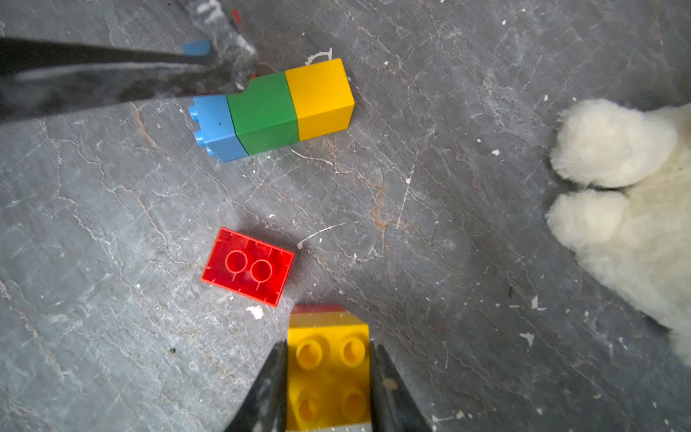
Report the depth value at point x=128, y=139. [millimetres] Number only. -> 171
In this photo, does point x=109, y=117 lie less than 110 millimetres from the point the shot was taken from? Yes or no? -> no
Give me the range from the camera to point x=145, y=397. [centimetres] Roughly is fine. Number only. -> 15
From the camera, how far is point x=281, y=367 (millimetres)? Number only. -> 79
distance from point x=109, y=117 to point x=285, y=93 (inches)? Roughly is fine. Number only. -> 5
